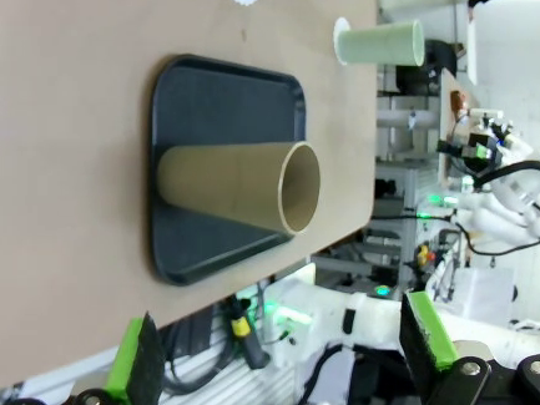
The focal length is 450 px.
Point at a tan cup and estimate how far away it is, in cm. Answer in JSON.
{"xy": [263, 186], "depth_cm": 38.7}
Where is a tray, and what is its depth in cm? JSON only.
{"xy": [208, 101], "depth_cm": 54.4}
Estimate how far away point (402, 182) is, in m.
2.25
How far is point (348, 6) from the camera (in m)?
0.92
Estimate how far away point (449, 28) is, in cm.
340.5
